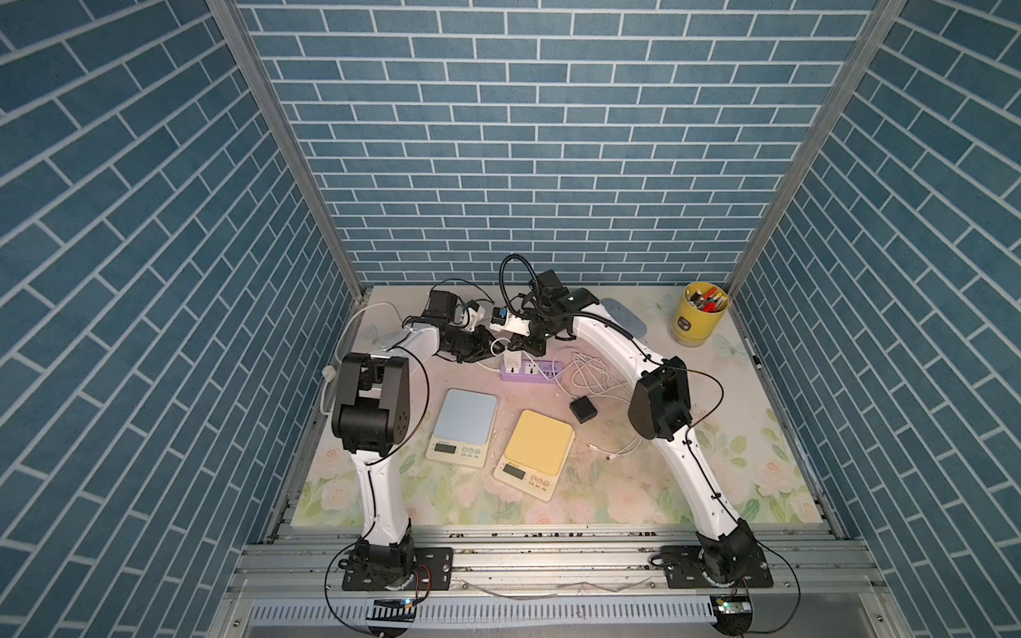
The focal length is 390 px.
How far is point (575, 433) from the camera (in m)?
0.917
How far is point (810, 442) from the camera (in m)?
0.938
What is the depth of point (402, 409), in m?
0.565
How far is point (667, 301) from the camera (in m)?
1.224
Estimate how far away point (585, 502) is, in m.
0.839
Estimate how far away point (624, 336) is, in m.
0.688
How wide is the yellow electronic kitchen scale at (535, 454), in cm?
13.6
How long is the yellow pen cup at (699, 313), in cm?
17.6
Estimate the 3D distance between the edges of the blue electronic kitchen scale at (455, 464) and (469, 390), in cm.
17.1
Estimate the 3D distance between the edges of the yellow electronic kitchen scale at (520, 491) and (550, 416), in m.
0.177
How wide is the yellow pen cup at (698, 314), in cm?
12.5
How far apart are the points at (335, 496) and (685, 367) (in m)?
0.764
